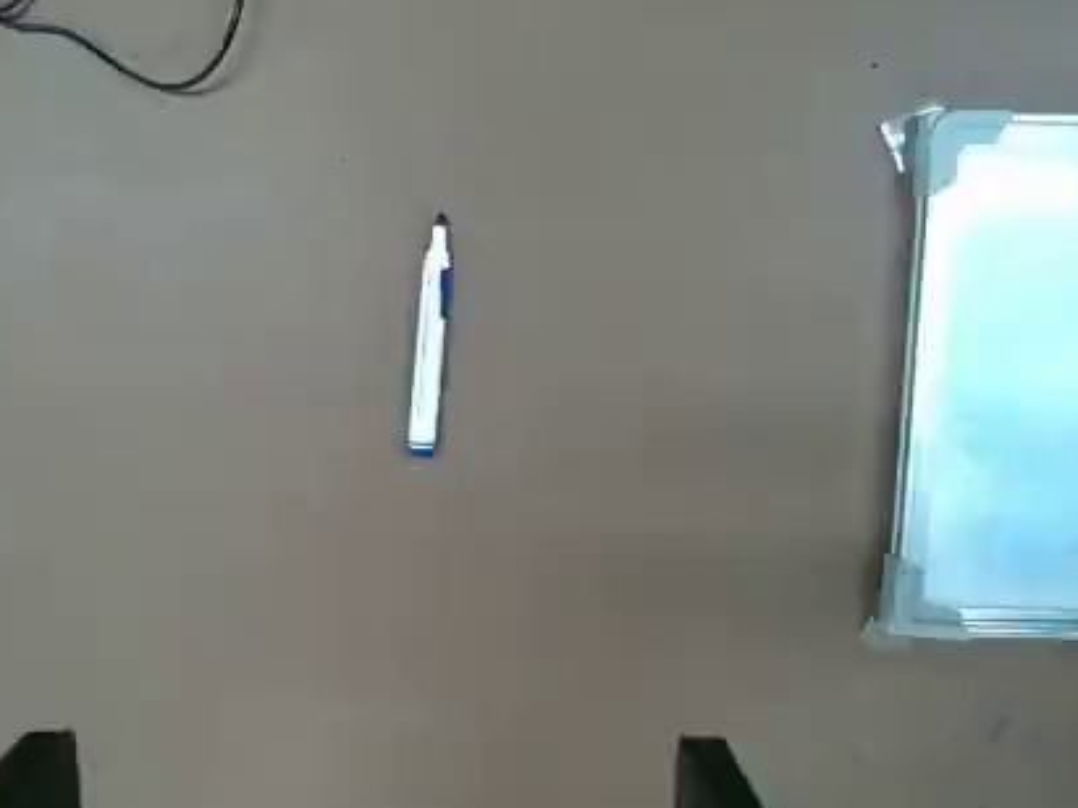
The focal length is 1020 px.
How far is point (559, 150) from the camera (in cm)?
57.2
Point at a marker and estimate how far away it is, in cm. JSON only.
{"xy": [428, 339], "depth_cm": 58.0}
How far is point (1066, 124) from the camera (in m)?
0.548
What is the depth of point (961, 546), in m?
0.579
